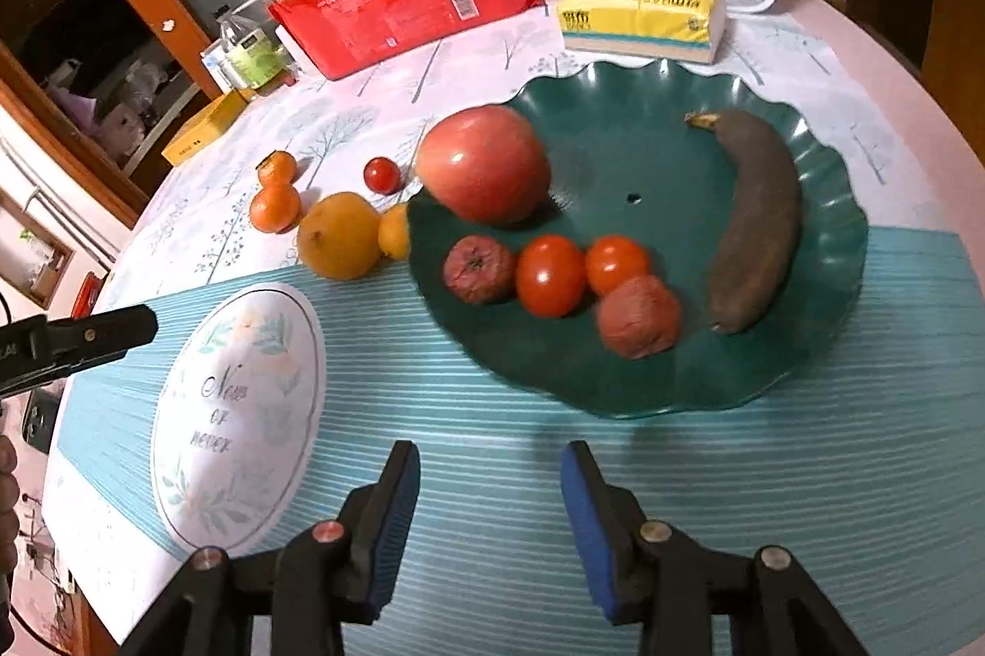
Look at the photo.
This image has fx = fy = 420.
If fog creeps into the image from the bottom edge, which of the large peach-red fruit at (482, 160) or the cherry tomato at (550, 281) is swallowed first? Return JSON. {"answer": "the cherry tomato"}
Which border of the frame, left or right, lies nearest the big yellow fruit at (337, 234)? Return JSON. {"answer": "left"}
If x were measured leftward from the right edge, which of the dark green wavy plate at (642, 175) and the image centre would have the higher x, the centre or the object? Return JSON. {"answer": "the centre"}
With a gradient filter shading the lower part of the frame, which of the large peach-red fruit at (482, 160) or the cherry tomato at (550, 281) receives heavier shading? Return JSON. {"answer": "the cherry tomato"}
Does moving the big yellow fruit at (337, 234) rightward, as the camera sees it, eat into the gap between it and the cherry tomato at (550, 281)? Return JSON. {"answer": "yes"}
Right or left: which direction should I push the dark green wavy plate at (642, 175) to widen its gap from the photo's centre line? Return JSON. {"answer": "right"}
